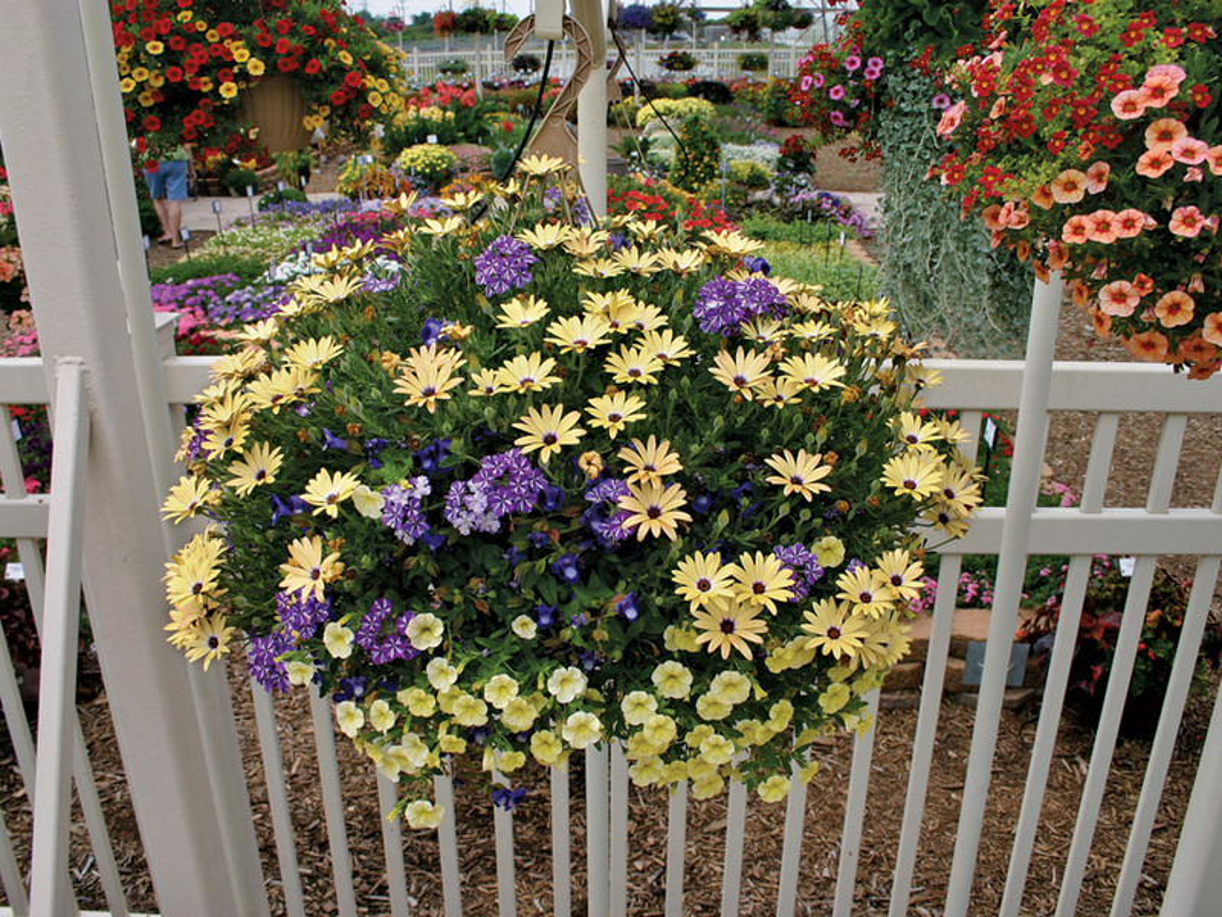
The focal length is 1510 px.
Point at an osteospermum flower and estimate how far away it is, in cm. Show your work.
Pixel: (729, 627)
Endpoints: (695, 624), (767, 630)
Size in the image = √((767 − 695)² + (630 − 624)²) = 72 px
Real size ≈ 5.7 cm
Depth = focal length × real size ÷ size in the image = 1510 × 5.7 ÷ 72 = 119.5 cm
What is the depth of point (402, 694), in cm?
122.7
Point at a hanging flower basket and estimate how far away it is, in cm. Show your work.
Pixel: (568, 500)
Endpoints: (177, 488), (972, 506)
Size in the image = √((972 − 177)² + (506 − 488)²) = 795 px
Real size ≈ 65.8 cm
Depth = focal length × real size ÷ size in the image = 1510 × 65.8 ÷ 795 = 125.0 cm
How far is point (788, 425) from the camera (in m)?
1.258
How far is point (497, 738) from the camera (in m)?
1.234
